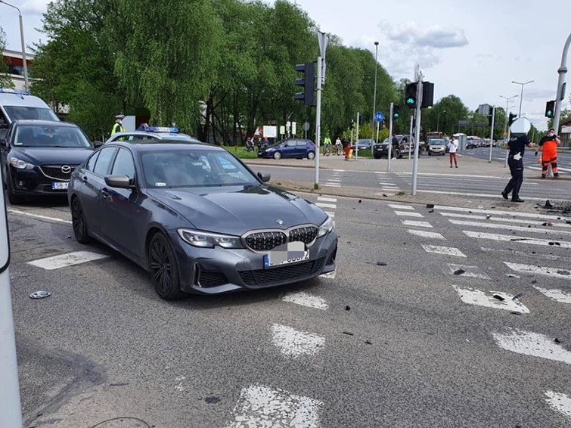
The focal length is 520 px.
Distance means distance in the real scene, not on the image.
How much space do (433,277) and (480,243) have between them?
2.69 meters

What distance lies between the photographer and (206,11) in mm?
33514

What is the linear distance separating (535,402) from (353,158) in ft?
140

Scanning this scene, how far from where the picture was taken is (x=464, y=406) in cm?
333

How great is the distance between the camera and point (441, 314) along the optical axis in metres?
5.09

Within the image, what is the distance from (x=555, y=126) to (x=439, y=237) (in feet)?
52.9

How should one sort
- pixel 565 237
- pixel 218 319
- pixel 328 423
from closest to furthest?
pixel 328 423 → pixel 218 319 → pixel 565 237

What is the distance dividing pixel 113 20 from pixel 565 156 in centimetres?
4799

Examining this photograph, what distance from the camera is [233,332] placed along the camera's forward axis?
14.7 feet

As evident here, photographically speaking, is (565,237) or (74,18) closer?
(565,237)

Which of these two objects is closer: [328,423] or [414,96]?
[328,423]

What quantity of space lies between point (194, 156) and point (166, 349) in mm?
2962

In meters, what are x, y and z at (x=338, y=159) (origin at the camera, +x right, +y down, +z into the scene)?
(4.30, -4.38, 41.86)

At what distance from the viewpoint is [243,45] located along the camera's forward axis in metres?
48.3

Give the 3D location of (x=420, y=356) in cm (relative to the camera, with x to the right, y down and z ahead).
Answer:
(108, 113, 407)

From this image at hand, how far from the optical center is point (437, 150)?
58.0 metres

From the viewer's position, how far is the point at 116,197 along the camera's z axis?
6.22 metres

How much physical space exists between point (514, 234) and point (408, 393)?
6917mm

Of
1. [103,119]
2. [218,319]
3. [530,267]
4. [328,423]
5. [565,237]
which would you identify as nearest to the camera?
[328,423]

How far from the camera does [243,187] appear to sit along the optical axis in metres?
6.10

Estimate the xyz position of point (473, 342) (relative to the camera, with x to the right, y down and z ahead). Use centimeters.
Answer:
(161, 111, 439)

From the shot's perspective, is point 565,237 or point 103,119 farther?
point 103,119

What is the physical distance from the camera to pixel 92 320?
4772 millimetres
